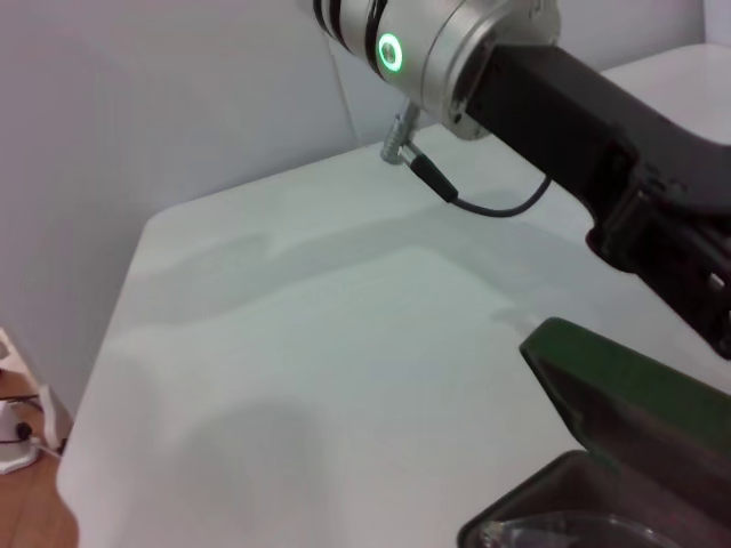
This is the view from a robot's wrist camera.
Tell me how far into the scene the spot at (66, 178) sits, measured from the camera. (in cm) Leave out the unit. 64.2
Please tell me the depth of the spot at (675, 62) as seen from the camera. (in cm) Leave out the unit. 66.7
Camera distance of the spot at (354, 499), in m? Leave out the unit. 0.304
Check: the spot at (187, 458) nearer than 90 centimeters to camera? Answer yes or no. Yes.
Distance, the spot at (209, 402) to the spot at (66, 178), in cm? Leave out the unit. 35.4
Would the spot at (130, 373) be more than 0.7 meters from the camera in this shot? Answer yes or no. No.
